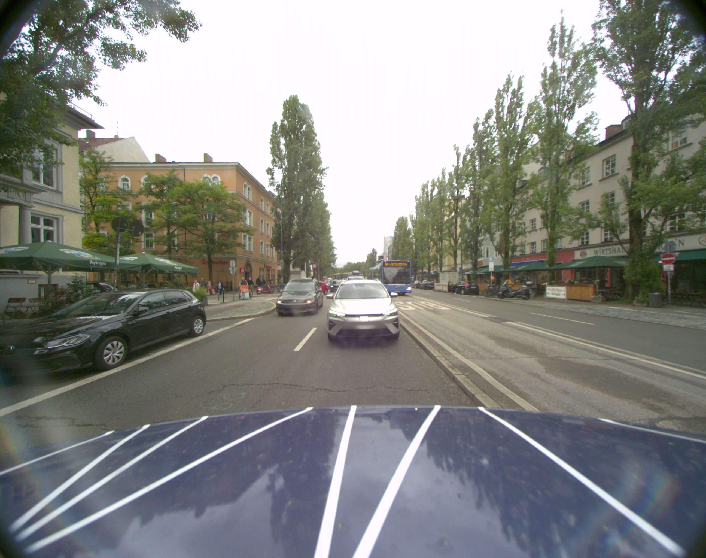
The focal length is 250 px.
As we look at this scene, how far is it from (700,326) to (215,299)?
2710cm

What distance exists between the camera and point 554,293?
15.8 meters

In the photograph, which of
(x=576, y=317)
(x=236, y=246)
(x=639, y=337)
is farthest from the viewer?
(x=236, y=246)

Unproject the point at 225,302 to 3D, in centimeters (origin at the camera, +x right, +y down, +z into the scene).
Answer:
(-932, 152, 1794)

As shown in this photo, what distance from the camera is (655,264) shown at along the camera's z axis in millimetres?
15488

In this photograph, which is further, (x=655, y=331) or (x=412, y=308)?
(x=412, y=308)

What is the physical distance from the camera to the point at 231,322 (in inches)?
399

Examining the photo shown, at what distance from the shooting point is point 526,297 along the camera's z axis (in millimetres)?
17719

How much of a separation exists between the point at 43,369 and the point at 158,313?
2.30 metres

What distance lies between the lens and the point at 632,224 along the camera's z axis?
1456 centimetres

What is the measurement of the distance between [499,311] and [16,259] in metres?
18.3

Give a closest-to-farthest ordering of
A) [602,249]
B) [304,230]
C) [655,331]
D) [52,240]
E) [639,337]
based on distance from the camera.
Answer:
1. [639,337]
2. [655,331]
3. [52,240]
4. [602,249]
5. [304,230]

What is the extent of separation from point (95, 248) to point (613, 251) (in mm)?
50170

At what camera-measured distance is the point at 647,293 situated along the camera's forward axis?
14.1 metres

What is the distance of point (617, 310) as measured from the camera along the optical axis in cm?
1229

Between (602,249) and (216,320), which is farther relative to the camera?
(602,249)

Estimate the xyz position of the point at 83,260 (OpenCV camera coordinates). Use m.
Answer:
(-9.56, -0.74, 8.75)

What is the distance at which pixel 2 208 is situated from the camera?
11.0 metres

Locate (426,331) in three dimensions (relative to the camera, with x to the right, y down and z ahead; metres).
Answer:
(2.07, 1.43, 7.15)

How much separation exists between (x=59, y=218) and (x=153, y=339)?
14.8 meters

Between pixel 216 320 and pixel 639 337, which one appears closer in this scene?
pixel 639 337

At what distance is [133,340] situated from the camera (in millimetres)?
4985

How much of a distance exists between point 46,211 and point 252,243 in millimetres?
24781
